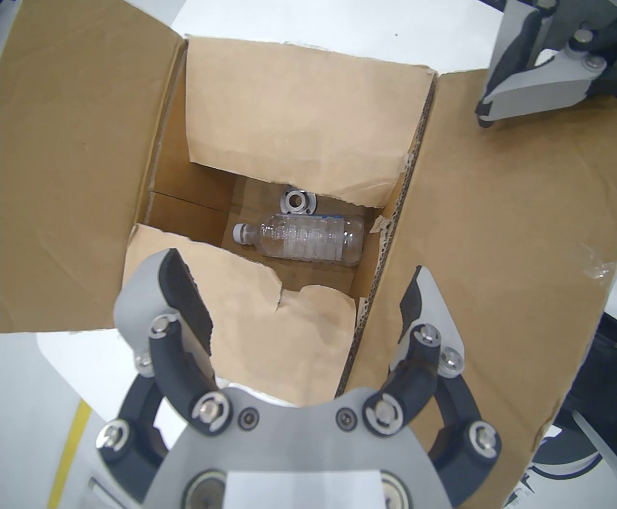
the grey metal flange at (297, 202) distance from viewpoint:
35 cm
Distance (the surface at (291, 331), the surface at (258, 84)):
22 cm
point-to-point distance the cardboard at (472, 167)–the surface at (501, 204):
3 cm
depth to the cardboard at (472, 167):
14 cm
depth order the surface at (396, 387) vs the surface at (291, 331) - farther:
the surface at (291, 331)
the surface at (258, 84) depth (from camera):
21 cm
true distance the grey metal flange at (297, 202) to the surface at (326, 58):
19 cm
